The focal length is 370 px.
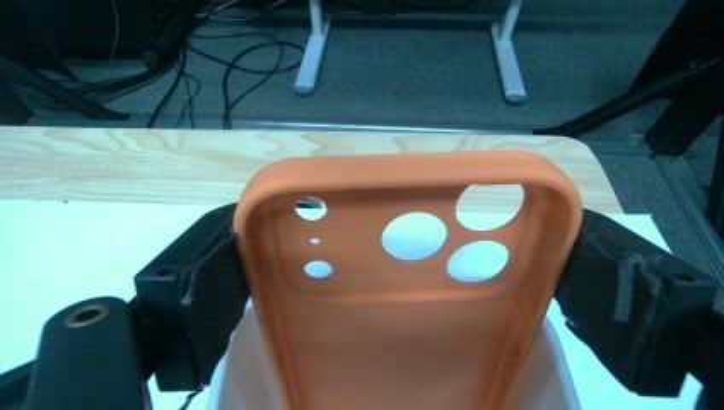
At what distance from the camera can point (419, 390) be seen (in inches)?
4.85

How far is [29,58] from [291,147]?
4.446 feet

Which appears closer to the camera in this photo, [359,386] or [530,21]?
[359,386]

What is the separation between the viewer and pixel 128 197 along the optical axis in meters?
0.28

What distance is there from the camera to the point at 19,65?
111.9 centimetres

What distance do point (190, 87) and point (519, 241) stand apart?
1522mm

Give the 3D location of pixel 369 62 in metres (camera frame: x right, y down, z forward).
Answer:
(0.034, -0.563, 1.472)

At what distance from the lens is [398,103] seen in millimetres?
1327

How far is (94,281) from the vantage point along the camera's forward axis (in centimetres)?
22.3

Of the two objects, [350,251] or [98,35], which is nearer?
[350,251]

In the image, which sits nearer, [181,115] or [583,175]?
[583,175]

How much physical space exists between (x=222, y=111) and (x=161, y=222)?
116.4 centimetres

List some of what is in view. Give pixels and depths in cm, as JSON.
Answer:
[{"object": "orange phone case", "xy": [402, 282], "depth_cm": 9.7}]

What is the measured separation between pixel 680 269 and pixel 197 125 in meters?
1.38

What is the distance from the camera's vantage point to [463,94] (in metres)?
1.36

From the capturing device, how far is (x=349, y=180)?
74 mm

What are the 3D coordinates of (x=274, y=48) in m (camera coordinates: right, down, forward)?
(-0.359, -0.641, 1.526)

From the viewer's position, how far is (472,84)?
1.39 m
